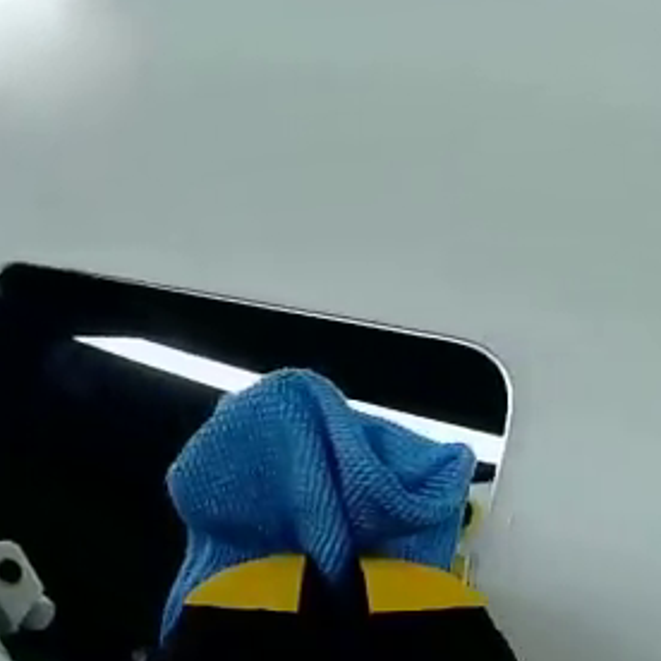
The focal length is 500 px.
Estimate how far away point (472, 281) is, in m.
0.150
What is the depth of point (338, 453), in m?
0.099
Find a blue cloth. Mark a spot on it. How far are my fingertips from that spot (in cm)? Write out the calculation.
Where the fingertips would meet: pixel (347, 535), depth ≈ 12.8 cm
Blue cloth: pixel (290, 472), depth ≈ 10.2 cm
Ahead = object depth - fingertip depth = 10.2 - 12.8 = -2.6 cm
Right of the fingertips ≈ -1.4 cm
Down from the fingertips ≈ -2.6 cm
Distance = sqrt(ahead^2 + right^2 + down^2) = sqrt((-2.6)^2 + (-1.4)^2 + (-2.6)^2) = 3.9 cm
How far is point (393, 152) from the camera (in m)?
0.176
